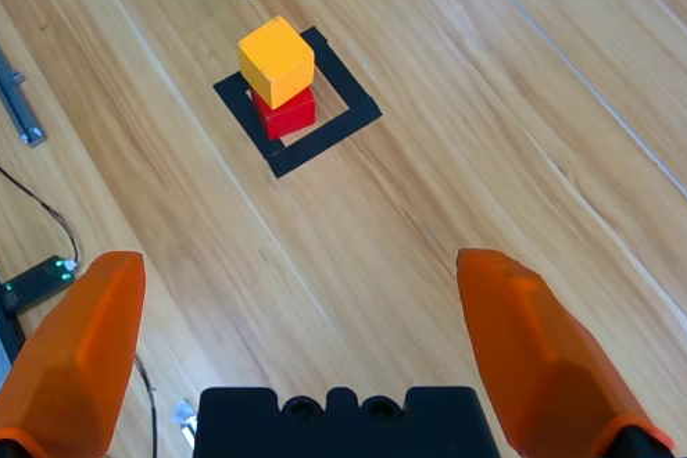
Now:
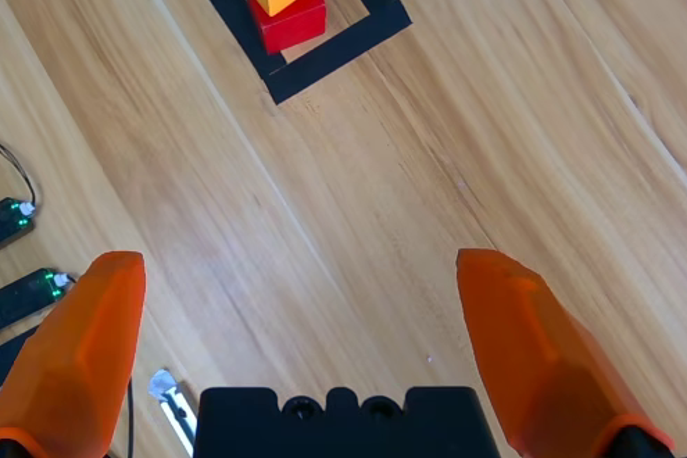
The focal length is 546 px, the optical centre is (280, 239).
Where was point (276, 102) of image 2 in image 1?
[277, 176]
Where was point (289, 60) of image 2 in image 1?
[286, 144]
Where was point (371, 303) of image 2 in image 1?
[361, 338]
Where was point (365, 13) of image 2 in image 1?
[346, 108]
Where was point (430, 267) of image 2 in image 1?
[409, 306]
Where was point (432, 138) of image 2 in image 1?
[404, 202]
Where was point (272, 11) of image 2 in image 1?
[274, 105]
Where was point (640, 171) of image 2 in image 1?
[572, 224]
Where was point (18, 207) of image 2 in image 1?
[63, 264]
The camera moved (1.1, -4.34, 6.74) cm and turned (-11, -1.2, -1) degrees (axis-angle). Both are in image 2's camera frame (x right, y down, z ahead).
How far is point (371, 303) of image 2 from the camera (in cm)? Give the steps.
In image 1: (361, 338)
Lens distortion: small
Without the rotation = (361, 338) rotated by (11, 1.2, 1) degrees = (371, 234)
Parallax in y = 234 − 303 = -69 px
Pixels from centre = 234 − 239 = -5 px
Depth = (focal length × move down − pixels from centre × move ahead) ÷ parallax = (546 × (-4.34) − (-5) × 6.74) ÷ (-69) = (-2369.64 − (-33.7)) ÷ (-69) = -2335.94 ÷ (-69) = 33.9 cm
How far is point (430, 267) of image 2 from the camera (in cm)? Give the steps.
In image 1: (409, 306)
Lens distortion: small
Without the rotation = (409, 306) rotated by (11, 1.2, 1) degrees = (420, 203)
Parallax in y = 203 − 267 = -64 px
Pixels from centre = 203 − 239 = -36 px
Depth = (focal length × move down − pixels from centre × move ahead) ÷ parallax = (546 × (-4.34) − (-36) × 6.74) ÷ (-64) = (-2369.64 − (-242.64)) ÷ (-64) = -2127 ÷ (-64) = 33.2 cm
